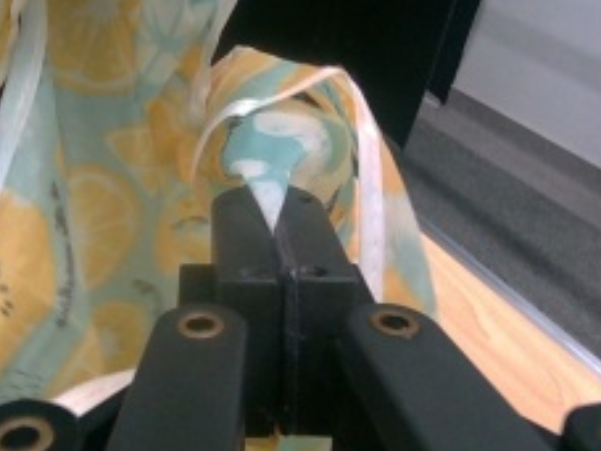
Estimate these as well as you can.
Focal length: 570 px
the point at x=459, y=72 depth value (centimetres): 184
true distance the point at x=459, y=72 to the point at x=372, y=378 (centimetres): 190
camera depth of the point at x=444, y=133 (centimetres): 179
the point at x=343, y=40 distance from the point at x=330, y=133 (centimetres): 144
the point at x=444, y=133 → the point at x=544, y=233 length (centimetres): 44
